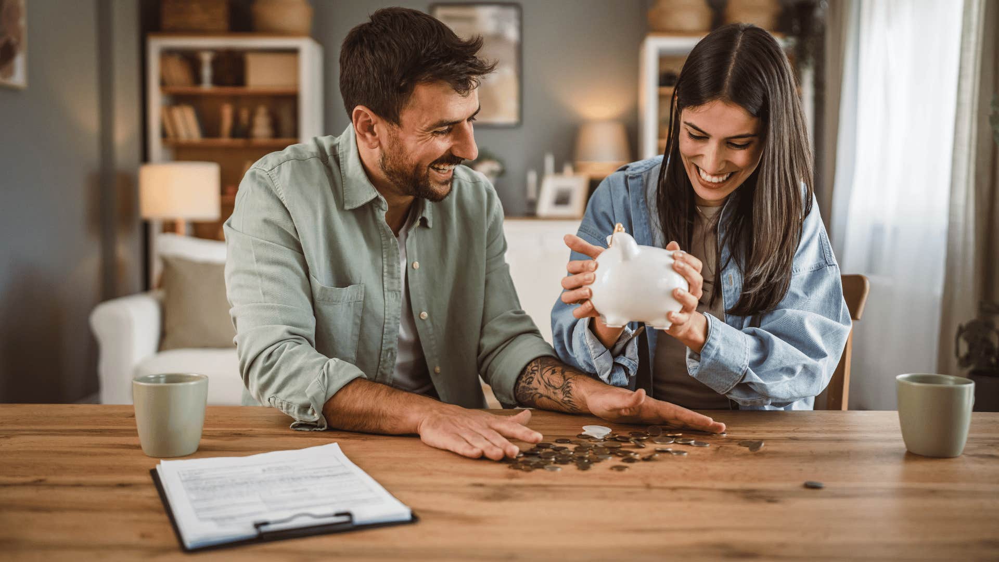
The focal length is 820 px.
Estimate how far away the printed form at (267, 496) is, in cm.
87.4
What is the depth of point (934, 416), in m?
1.047
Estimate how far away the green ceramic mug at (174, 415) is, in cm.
104.2
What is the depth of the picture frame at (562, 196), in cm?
536.7
